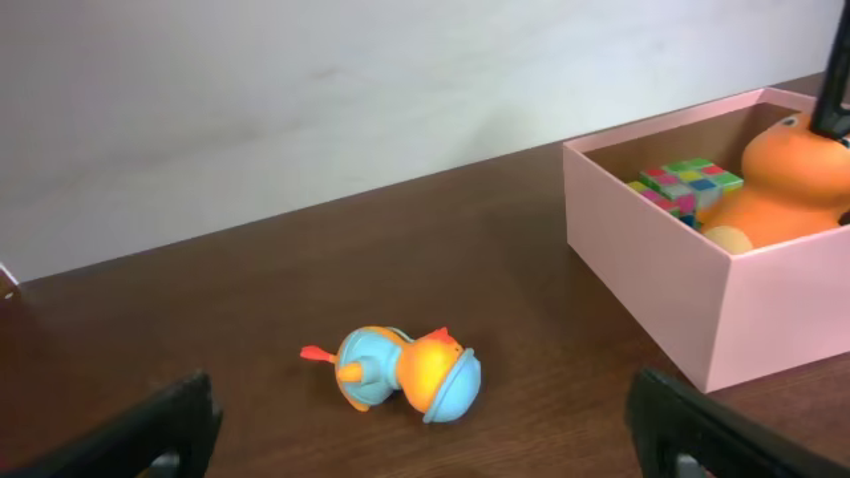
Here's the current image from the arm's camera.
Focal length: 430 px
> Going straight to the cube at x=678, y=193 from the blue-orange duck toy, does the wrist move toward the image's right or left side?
right
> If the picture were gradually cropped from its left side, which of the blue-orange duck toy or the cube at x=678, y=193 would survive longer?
the cube
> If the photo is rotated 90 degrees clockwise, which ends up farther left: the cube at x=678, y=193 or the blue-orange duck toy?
the blue-orange duck toy
